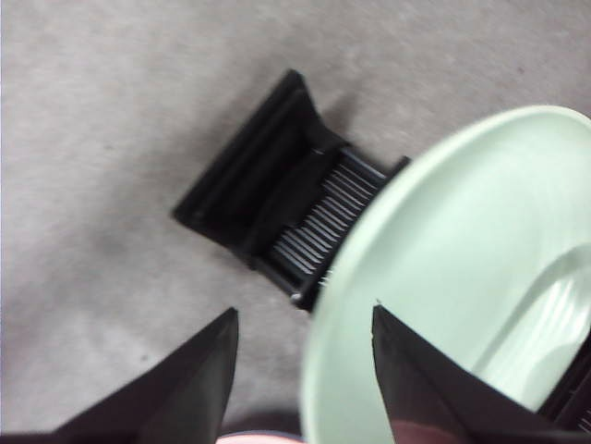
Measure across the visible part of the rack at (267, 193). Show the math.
Real span ≈ 11.1 cm
Opposite edges: (241, 261), (333, 132)
Span in the image = √((333 − 241)² + (261 − 132)²) = 158 px
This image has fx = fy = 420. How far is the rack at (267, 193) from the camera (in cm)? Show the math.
Depth = focal length × real span / span in the image = 420 × 11.1 / 158 = 29.5 cm
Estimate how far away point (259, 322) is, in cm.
30.0
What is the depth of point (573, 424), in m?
0.228
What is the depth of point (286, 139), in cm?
27.8
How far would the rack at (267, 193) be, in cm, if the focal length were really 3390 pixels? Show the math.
Depth = focal length × real span / span in the image = 3390 × 11.1 / 158 = 238.2 cm
